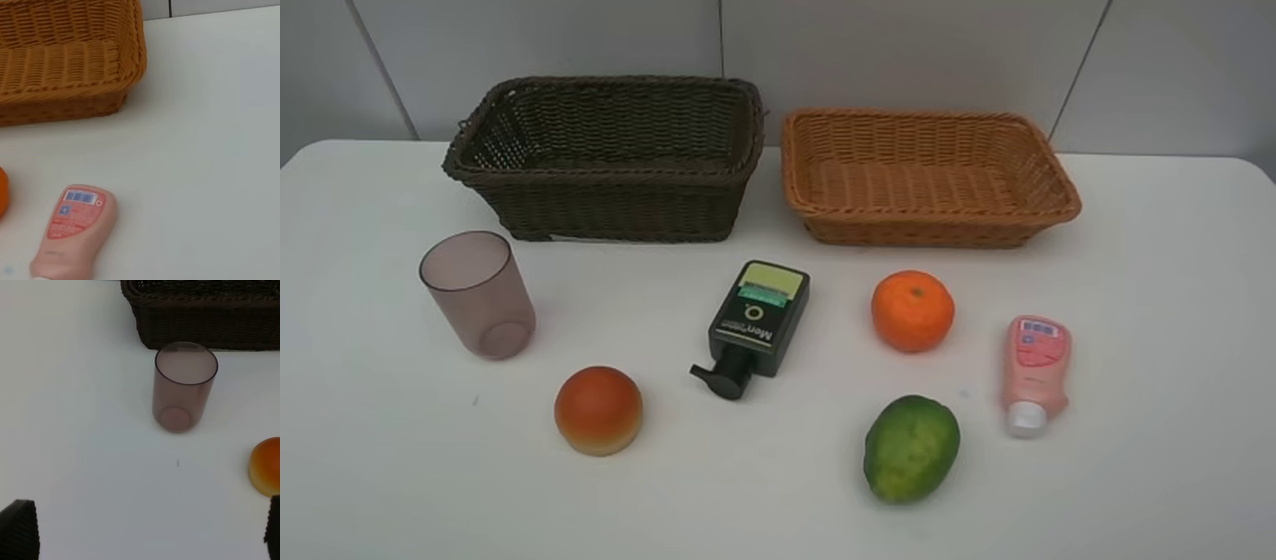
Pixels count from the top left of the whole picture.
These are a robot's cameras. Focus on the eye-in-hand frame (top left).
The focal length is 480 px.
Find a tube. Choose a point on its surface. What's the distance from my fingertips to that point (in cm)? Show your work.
Where the fingertips would meet: pixel (163, 271), depth ≈ 12.0 cm
Tube: pixel (72, 242), depth ≈ 38.2 cm
Forward = object depth - fingertip depth = 38.2 - 12.0 = 26.2 cm
Right of the fingertips ≈ -6.2 cm
Down from the fingertips ≈ 4.4 cm
Straight-line distance = √(forward² + right² + down²) = √(26.2² + (-6.2)² + 4.4²) = 27.3 cm
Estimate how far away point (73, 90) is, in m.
0.451
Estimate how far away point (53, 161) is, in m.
0.476
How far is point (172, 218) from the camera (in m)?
0.413
